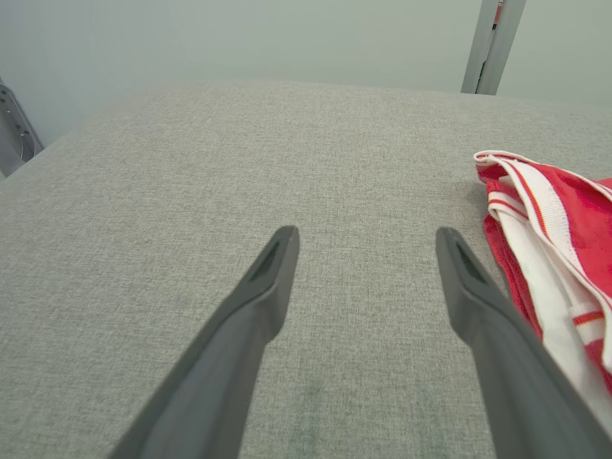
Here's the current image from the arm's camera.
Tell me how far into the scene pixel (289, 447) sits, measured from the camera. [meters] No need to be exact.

0.14 meters

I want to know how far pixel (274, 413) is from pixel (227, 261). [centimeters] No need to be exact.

9 centimeters

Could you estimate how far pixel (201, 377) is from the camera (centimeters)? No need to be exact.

7 centimeters

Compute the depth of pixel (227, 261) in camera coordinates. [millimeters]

204 millimeters

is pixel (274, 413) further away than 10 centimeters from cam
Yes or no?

yes

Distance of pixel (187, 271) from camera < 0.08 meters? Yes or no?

no

